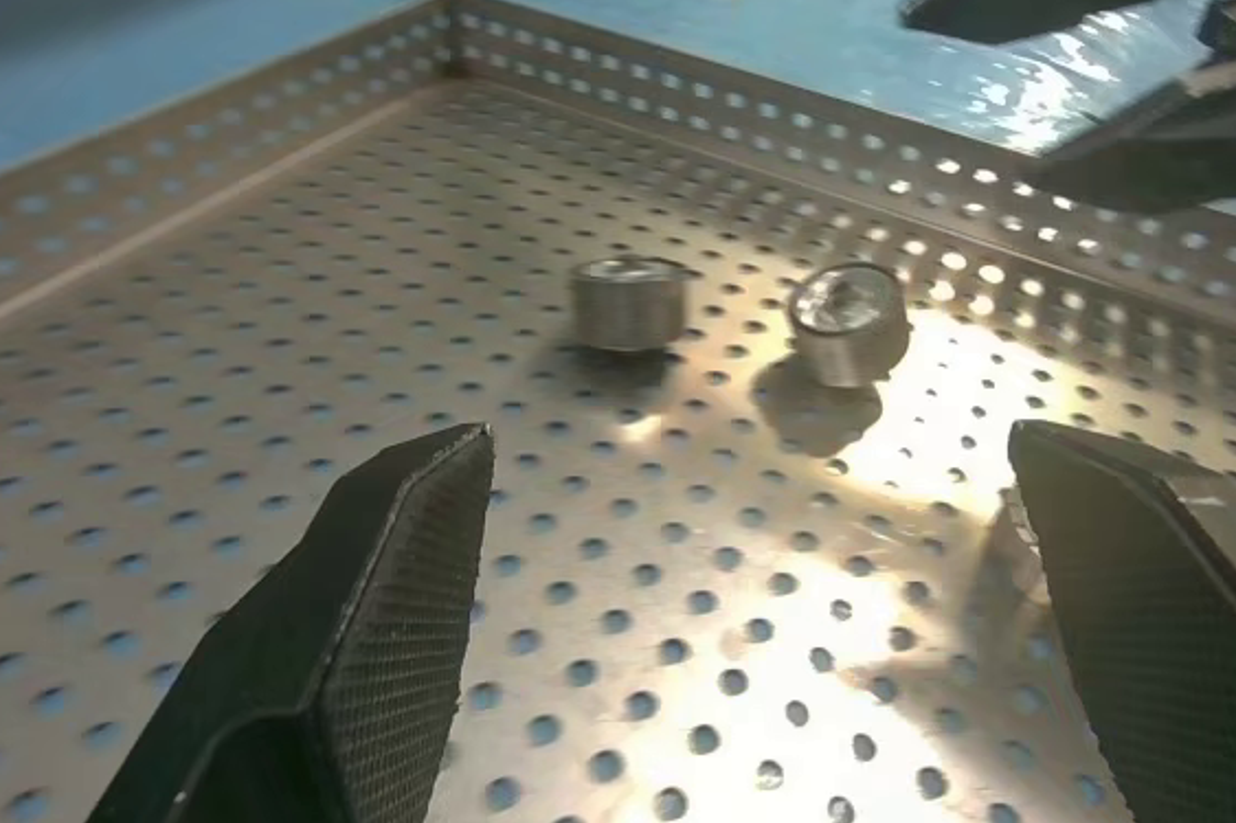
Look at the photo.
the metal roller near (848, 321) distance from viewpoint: 10 inches.
